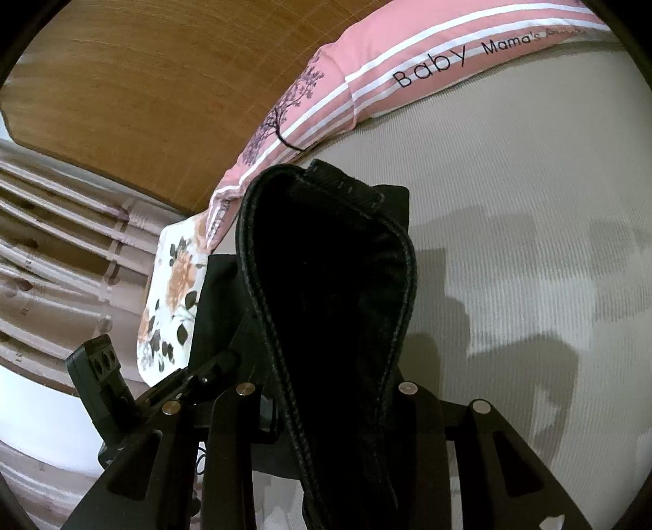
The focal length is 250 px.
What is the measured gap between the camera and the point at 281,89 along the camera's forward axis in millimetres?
421

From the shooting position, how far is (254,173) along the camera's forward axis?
416 millimetres

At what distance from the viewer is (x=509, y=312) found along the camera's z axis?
0.133 m

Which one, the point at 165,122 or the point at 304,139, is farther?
the point at 165,122

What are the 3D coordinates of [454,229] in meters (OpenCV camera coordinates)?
(0.104, -0.038, 0.180)

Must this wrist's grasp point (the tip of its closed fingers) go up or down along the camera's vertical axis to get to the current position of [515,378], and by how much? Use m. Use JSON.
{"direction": "down", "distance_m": 0.028}

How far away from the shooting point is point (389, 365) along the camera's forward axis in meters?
0.069

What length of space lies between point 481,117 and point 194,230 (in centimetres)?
73.8

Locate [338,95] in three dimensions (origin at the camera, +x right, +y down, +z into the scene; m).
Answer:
(0.017, -0.225, 0.251)

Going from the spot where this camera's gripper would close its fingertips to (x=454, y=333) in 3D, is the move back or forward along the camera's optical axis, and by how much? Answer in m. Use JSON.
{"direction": "forward", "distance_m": 0.031}

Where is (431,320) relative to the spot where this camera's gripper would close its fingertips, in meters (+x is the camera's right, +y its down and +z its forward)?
(0.080, -0.004, 0.047)

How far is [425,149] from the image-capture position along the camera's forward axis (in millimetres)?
219

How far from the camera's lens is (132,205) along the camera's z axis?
820mm

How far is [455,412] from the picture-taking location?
0.067 metres

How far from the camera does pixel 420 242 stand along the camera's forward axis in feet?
0.660

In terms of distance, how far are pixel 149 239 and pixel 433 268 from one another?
1110mm

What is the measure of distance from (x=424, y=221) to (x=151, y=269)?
3.547ft

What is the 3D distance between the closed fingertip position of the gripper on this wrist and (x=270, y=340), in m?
0.073

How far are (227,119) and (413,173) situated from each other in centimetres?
52.5

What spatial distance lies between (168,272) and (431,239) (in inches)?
30.87

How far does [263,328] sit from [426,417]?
5.3 cm

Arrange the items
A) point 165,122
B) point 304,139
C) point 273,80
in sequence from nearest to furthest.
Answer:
point 304,139, point 273,80, point 165,122

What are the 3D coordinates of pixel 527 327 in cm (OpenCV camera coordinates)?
(13.0, 3.3, 12.0)

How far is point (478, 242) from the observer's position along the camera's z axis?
162mm

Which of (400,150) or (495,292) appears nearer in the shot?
(495,292)

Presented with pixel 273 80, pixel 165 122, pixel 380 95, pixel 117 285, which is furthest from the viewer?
pixel 117 285

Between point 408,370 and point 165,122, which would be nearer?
point 408,370
